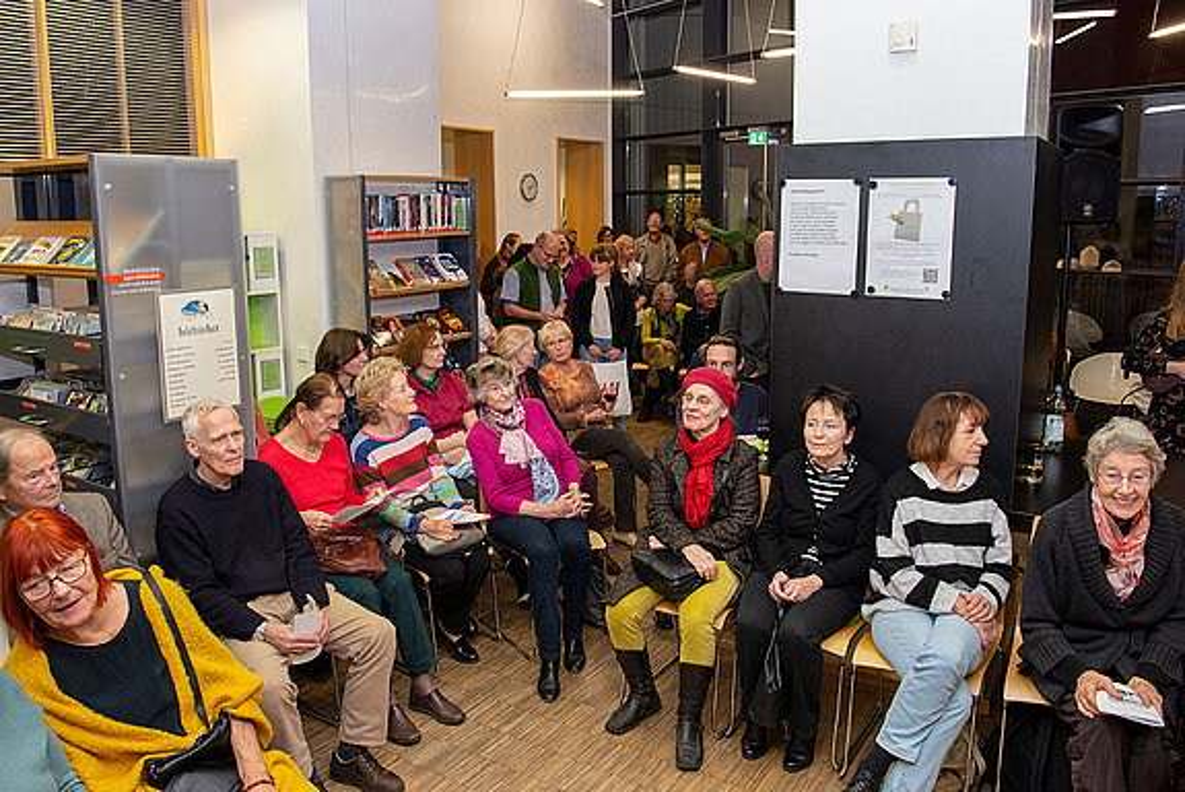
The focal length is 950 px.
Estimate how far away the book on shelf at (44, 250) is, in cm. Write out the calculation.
Edge pixels: (15, 261), (66, 239)
Real span ≈ 25.9 cm
Apparent span = √((66 - 15)² + (261 - 239)²) = 56 px
Depth = focal length · real span / apparent span = 950 · 25.9 / 56 = 439.4 cm
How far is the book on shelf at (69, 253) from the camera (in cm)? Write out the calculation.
Edge pixels: (50, 264), (91, 240)
Real span ≈ 21.3 cm
Apparent span = √((91 - 50)² + (264 - 240)²) = 48 px
Depth = focal length · real span / apparent span = 950 · 21.3 / 48 = 421.6 cm
